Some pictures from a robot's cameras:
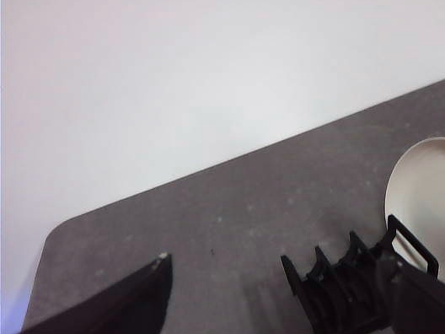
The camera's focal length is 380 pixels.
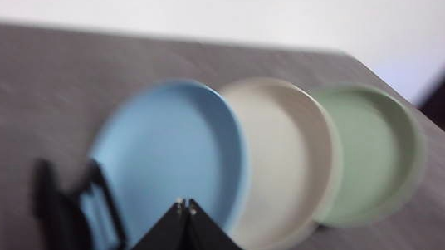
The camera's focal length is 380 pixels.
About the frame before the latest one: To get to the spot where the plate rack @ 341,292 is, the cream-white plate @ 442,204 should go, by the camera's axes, 13.2 centimetres to the left, 12.4 centimetres down and 1.7 centimetres forward.
